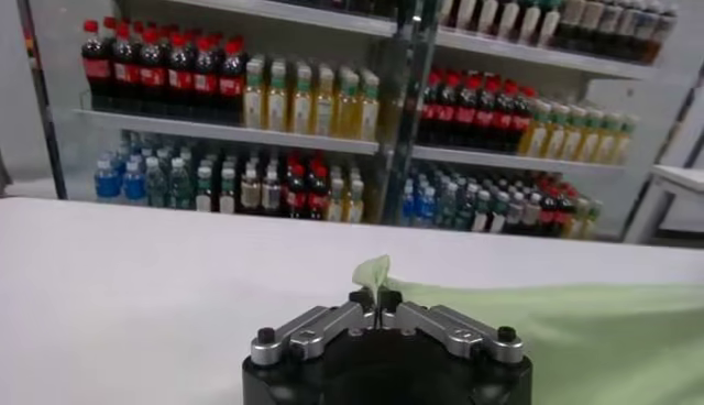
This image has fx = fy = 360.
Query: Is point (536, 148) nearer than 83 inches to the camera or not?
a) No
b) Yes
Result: b) Yes
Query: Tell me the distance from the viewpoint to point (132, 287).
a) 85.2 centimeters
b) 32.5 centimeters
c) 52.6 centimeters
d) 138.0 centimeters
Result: b) 32.5 centimeters
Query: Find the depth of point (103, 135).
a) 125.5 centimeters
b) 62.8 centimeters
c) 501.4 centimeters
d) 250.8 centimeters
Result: a) 125.5 centimeters
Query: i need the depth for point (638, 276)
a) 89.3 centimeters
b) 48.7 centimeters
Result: b) 48.7 centimeters
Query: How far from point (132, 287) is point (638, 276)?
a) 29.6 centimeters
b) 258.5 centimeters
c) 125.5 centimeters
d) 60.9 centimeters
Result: d) 60.9 centimeters
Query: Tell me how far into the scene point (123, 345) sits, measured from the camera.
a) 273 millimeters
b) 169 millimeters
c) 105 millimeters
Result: a) 273 millimeters
